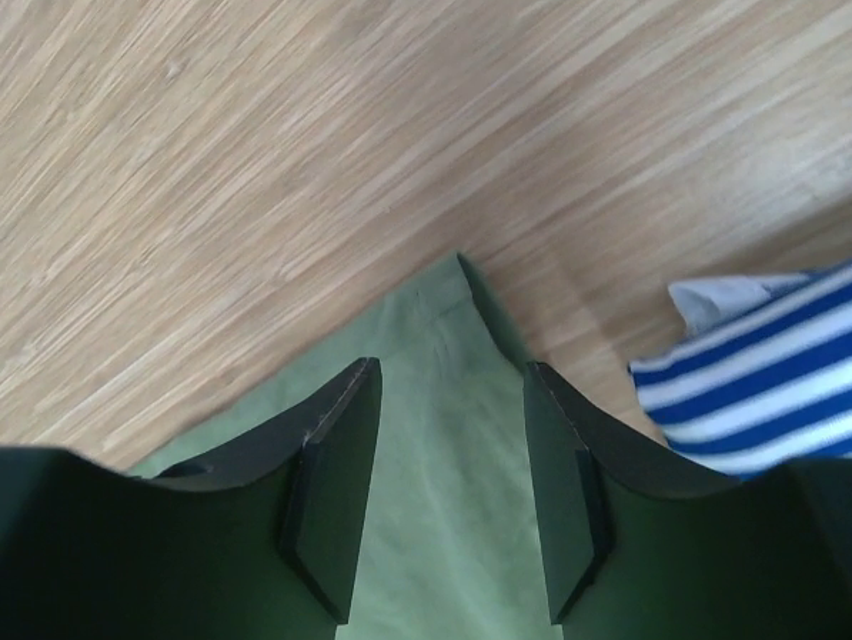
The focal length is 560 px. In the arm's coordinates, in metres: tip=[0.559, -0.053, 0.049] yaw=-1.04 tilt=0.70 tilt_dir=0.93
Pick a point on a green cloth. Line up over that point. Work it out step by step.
Green cloth: pixel (448, 562)
Spot straight below the gripper: (475, 343)
Offset right in the image ≈ -0.009 m
Offset up in the image ≈ -0.085 m
Image right, in the arm's axes = (cos(yaw), sin(yaw)) = (cos(-1.04), sin(-1.04)) = (0.506, -0.862)
Image up, in the arm's axes = (-sin(yaw), cos(yaw)) = (0.862, 0.506)
Move = offset right × image right + offset up × image up = -0.009 × (0.506, -0.862) + (-0.085) × (0.862, 0.506) = (-0.078, -0.035) m
New position = tip + move = (0.559, -0.053) + (-0.078, -0.035) = (0.481, -0.088) m
Length of the move = √((-0.078)² + (-0.035)²) = 0.085 m
Lined up to begin with (within 0.02 m)? 0.085 ≥ 0.02, so no
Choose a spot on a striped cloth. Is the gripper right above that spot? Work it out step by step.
Striped cloth: pixel (807, 375)
Spot straight below the gripper: (475, 343)
Offset right in the image ≈ 0.079 m
Offset up in the image ≈ 0.015 m (measured parallel to the ground, though from here the point appears below the landing spot)
Image right, in the arm's axes = (cos(yaw), sin(yaw)) = (cos(-1.04), sin(-1.04)) = (0.506, -0.862)
Image up, in the arm's axes = (-sin(yaw), cos(yaw)) = (0.862, 0.506)
Move = offset right × image right + offset up × image up = 0.079 × (0.506, -0.862) + 0.015 × (0.862, 0.506) = (0.053, -0.061) m
New position = tip + move = (0.559, -0.053) + (0.053, -0.061) = (0.612, -0.114) m
Length of the move = √(0.053² + (-0.061)²) = 0.081 m
Lined up (within 0.02 m)? 0.081 ≥ 0.02, so no
